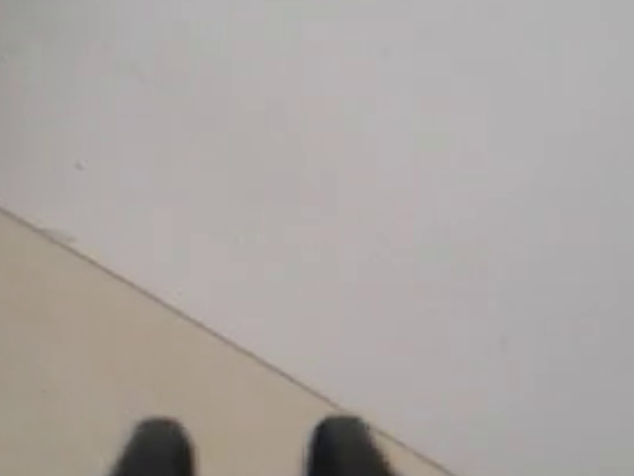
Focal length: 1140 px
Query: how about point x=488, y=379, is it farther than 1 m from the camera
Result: Nope.
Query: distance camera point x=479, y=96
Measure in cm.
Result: 51.4
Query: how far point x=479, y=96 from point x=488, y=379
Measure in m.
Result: 0.207
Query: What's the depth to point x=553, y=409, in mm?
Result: 665
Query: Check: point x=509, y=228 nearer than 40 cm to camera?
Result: Nope.
